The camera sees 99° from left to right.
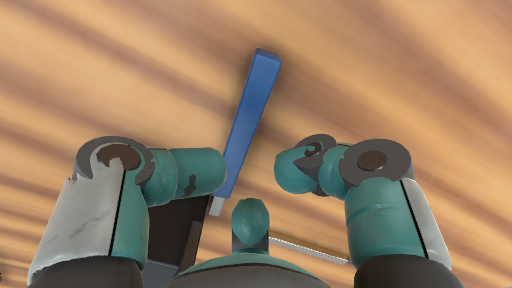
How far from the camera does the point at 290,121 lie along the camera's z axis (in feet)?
0.526

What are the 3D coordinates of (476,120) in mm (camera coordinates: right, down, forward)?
(162, -17, 160)

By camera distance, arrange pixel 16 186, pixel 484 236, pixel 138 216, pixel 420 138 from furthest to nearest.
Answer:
1. pixel 484 236
2. pixel 16 186
3. pixel 420 138
4. pixel 138 216

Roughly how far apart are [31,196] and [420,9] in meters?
0.337

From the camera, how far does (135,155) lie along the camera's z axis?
7.6 centimetres

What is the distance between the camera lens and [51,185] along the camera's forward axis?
198mm

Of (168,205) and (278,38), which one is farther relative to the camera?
(168,205)

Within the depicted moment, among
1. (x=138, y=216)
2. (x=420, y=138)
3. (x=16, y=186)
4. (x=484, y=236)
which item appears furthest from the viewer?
(x=484, y=236)

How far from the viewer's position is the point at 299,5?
119 mm

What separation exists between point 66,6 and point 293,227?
24.7cm

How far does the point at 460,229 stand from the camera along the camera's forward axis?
0.781 feet

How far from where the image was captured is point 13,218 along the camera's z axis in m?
0.225

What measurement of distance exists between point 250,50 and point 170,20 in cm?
4.7

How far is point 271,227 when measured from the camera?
235mm

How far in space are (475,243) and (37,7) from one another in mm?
441

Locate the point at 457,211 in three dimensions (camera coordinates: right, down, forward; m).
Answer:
(0.203, 0.068, 0.220)

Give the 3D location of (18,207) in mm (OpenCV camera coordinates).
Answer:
(-234, 62, 215)

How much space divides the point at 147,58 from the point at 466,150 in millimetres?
247

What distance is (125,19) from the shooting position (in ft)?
0.402

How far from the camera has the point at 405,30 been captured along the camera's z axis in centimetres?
12.6

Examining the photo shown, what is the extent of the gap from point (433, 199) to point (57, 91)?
322 mm

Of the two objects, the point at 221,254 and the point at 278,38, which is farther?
the point at 221,254

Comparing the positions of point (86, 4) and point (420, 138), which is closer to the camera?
point (86, 4)
